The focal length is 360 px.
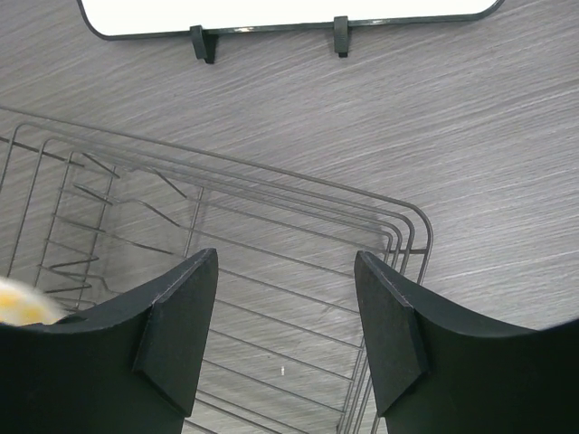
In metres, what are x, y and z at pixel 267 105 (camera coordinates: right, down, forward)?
(-0.025, -0.117, 0.372)

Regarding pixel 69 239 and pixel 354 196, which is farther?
pixel 69 239

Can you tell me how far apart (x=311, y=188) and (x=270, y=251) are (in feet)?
0.25

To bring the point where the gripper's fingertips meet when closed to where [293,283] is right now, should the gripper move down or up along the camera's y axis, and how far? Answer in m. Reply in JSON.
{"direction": "down", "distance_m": 0.049}

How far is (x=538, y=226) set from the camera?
1.021 feet

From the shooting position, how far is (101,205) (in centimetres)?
40.7

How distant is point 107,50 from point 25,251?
263mm

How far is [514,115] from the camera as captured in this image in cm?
32.1

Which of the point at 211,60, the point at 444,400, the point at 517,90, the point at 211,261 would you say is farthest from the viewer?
the point at 211,60

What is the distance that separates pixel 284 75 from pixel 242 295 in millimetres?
233

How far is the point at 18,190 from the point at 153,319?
0.47 meters

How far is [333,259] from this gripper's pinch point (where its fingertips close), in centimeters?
20.5

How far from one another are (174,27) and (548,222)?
0.41 metres

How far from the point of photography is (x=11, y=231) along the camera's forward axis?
43.3 centimetres

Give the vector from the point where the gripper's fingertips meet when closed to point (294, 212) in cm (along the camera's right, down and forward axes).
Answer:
(0.6, -2.2, 20.9)

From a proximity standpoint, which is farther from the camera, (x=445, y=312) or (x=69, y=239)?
(x=69, y=239)

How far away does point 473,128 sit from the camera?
327mm

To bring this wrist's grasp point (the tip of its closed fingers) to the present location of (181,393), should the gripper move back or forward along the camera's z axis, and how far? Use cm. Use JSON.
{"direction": "back", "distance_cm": 4.7}

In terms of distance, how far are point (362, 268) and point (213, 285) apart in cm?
5.9

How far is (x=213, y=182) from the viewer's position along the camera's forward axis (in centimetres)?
37.9

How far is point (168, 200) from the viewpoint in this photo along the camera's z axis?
39.0 cm

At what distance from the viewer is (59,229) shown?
0.42 metres

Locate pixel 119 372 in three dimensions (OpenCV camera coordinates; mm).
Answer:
(-32, 29, 66)

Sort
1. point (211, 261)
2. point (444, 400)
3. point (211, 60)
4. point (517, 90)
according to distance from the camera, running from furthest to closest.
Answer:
point (211, 60), point (517, 90), point (211, 261), point (444, 400)

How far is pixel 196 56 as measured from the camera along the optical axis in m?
0.37

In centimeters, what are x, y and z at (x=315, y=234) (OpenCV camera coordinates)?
(2.4, 1.8, 35.3)

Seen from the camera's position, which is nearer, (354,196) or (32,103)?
(354,196)
